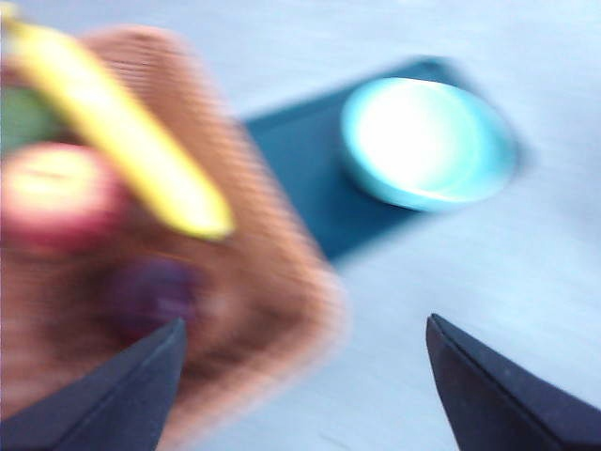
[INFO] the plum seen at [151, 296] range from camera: 9.4 inches
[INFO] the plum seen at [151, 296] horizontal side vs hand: left
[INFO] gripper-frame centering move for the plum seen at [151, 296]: left: 3.4 inches / down: 1.9 inches
